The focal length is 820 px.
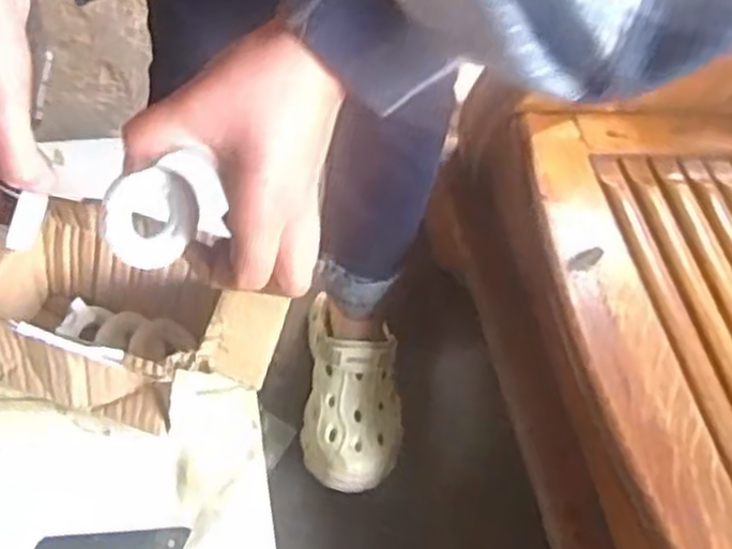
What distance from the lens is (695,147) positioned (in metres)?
0.966

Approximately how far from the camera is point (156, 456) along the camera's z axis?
53.3cm

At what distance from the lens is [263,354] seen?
478 millimetres

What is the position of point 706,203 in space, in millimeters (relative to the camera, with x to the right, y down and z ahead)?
(344, -78, 925)

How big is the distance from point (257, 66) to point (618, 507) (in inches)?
23.43

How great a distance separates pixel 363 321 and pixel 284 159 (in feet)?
1.975

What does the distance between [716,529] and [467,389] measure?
351 millimetres

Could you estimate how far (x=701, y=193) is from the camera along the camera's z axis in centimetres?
93.3

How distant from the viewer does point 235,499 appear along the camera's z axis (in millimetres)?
533

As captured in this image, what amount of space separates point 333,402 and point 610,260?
32.1cm

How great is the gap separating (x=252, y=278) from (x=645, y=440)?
0.478 metres

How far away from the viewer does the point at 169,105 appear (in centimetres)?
34.3

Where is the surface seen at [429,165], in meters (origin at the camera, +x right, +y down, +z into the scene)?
(0.059, -0.110, 0.827)

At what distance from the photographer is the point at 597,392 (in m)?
0.772

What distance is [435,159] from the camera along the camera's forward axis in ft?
2.694

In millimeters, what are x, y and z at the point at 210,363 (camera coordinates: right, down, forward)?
(-91, 51, 468)

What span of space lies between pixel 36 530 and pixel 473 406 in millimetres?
616

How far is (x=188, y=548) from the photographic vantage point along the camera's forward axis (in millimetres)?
515
